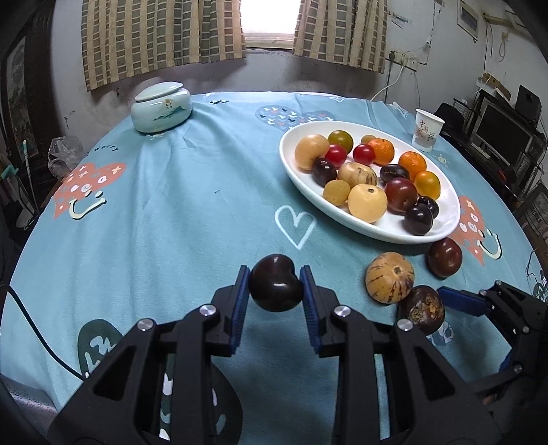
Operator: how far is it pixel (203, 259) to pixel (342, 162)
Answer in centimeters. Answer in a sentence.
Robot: The direct distance between pixel (203, 259) and pixel (342, 162) works out to 20.0 cm.
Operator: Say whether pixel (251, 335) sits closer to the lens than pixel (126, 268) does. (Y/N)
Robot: Y.
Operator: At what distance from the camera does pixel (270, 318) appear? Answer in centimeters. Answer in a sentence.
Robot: The z-distance from the camera to pixel (270, 318) is 14.0 cm.
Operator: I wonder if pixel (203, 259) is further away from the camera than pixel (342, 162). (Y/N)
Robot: N.
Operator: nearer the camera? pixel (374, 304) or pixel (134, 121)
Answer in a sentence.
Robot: Comparing how far pixel (374, 304) and pixel (134, 121) are from the camera, the nearer is pixel (374, 304).
